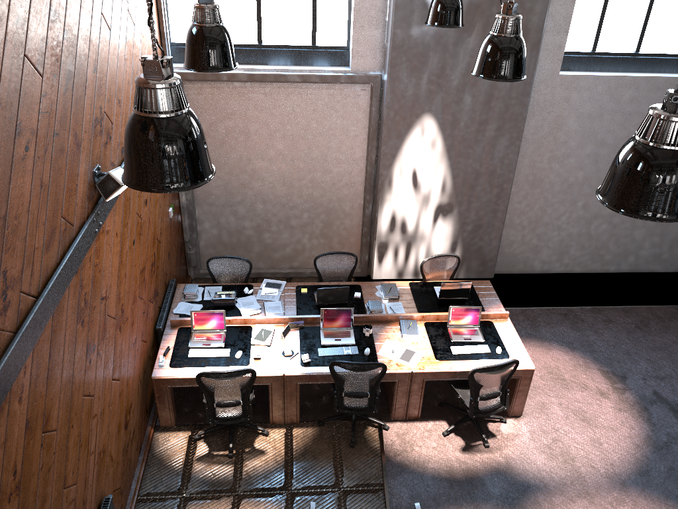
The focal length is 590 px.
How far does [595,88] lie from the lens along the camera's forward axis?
797 cm

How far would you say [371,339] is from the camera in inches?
265

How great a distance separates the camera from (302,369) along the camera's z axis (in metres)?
6.26

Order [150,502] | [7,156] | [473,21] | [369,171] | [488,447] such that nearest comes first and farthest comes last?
1. [7,156]
2. [150,502]
3. [488,447]
4. [473,21]
5. [369,171]

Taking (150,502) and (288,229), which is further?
(288,229)

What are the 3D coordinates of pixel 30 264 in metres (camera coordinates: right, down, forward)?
(-1.85, 0.06, 3.51)

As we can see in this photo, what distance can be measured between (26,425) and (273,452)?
3.19 m

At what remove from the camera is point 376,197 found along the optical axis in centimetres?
834

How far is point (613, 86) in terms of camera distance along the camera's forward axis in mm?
7975

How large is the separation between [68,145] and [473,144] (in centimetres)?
534

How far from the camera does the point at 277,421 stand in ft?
21.5

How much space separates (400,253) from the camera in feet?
28.6

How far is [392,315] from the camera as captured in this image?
6.99 meters

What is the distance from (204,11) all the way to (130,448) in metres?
4.04

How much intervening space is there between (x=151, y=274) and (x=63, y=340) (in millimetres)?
2597

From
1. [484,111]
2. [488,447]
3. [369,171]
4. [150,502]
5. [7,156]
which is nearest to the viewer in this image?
[7,156]

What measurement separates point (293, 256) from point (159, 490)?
161 inches

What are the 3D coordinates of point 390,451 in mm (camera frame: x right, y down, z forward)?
(557, 2103, 6290)

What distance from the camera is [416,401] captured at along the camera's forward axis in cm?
655

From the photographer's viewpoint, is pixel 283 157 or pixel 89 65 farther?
pixel 283 157

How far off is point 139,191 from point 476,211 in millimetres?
4685

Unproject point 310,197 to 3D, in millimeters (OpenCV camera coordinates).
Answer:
(-417, -819, 8497)
